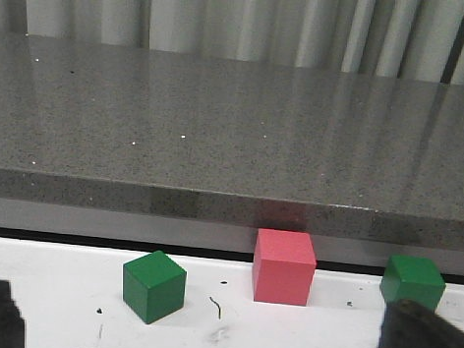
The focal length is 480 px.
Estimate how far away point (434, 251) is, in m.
0.58
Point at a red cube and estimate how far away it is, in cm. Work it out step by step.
Location: (284, 264)
Edge pixels: (280, 303), (288, 231)
Apparent size = sqrt((288 - 280)**2 + (303 - 231)**2) = 72 px
True size ~ 8.2 cm
Depth = focal length * true size / apparent size = 480 * 8.2 / 72 = 54.7 cm
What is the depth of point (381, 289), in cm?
57.2
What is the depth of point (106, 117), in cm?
70.7
